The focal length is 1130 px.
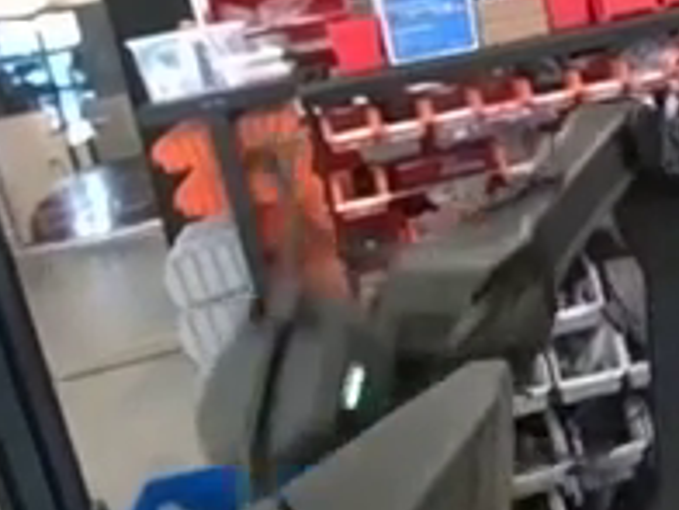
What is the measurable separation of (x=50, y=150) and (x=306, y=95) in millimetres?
2976

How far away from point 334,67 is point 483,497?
92.27 inches

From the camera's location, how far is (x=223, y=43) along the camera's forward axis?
106.79 inches

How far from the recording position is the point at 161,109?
278.3cm

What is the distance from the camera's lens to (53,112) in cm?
507.0

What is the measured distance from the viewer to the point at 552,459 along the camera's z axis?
2.333 metres

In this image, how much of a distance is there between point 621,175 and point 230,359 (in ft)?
0.949

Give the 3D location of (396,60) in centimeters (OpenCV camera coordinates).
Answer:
(11.7, -38.2, 223.2)

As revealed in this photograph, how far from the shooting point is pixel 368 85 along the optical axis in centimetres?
226.6

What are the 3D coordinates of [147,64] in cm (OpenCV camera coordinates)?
(-42.9, -44.8, 277.9)

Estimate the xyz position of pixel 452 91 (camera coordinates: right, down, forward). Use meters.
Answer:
(0.234, -0.335, 2.310)

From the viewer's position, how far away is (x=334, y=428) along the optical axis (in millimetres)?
426

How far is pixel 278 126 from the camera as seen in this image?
2.630m

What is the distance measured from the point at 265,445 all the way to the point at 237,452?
0.013 meters

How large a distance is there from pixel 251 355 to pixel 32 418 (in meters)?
0.234

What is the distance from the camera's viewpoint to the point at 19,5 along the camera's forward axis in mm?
5021

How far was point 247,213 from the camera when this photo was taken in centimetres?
272.6
